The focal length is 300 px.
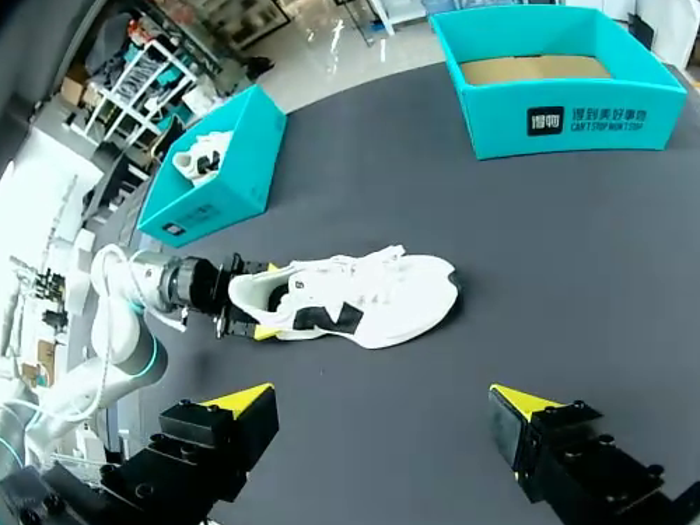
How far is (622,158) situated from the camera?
291 mm

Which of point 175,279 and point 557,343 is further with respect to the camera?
point 175,279

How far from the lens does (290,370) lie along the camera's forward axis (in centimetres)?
42.5

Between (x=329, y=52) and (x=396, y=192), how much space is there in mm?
2914

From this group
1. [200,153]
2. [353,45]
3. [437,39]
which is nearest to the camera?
[200,153]

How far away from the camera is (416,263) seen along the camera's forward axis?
1.086 feet

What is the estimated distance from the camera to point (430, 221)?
0.407 m

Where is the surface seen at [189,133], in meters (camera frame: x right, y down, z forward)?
(-0.468, -0.373, 0.699)

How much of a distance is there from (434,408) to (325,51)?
131.20 inches

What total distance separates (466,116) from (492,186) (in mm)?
110

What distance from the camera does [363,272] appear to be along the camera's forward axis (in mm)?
321

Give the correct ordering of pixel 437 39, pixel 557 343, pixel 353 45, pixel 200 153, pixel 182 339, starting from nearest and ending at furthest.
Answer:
pixel 557 343 → pixel 182 339 → pixel 200 153 → pixel 437 39 → pixel 353 45

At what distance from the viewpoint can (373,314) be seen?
0.334 meters

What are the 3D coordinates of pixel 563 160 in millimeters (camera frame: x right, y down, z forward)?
(316, -164, 340)

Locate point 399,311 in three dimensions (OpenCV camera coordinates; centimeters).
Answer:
(5.6, 5.6, 32.8)

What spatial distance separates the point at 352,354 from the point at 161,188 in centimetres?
71.9

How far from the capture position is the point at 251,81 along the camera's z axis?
9.712 ft

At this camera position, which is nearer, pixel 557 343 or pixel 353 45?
pixel 557 343

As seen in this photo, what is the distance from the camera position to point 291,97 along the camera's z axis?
2360 mm

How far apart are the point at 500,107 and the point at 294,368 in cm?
47.1

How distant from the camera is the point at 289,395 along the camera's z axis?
1.347ft

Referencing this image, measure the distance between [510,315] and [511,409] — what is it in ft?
0.896

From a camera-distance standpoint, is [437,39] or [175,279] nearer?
[175,279]
